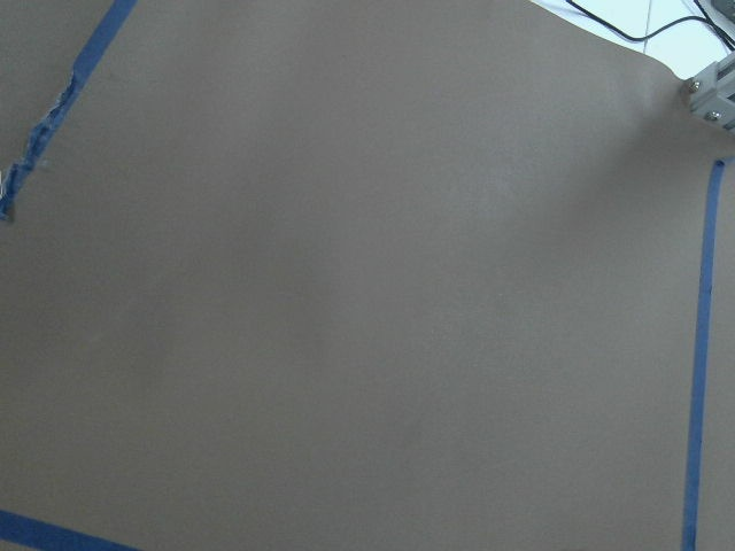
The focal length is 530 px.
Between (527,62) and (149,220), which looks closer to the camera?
(149,220)

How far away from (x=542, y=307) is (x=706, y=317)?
124 mm

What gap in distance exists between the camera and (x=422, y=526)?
259 millimetres

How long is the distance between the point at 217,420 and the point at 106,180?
12.9 cm

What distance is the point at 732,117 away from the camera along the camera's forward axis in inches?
15.19

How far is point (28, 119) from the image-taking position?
25.8 centimetres

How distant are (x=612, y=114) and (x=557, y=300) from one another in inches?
5.99

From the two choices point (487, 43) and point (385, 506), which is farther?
point (487, 43)

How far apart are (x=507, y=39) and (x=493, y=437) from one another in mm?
263

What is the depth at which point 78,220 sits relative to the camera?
253mm

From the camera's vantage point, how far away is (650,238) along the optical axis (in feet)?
1.158

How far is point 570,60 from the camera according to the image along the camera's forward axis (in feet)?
1.239

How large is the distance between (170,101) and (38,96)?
0.203ft

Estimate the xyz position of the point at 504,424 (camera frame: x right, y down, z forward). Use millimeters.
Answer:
(73, 78, 286)

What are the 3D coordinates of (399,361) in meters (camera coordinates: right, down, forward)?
(0.016, 0.043, 0.279)

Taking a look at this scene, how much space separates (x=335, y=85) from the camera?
0.315 metres

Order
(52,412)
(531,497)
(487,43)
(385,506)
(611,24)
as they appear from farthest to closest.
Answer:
(611,24)
(487,43)
(531,497)
(385,506)
(52,412)

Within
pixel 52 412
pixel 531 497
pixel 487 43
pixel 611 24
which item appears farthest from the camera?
pixel 611 24

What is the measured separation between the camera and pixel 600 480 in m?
0.291

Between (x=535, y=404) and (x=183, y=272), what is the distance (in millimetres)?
199

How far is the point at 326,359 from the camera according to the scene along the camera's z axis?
26.8 cm

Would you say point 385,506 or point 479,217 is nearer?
point 385,506

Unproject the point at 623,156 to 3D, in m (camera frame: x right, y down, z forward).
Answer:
(0.175, -0.084, 0.366)
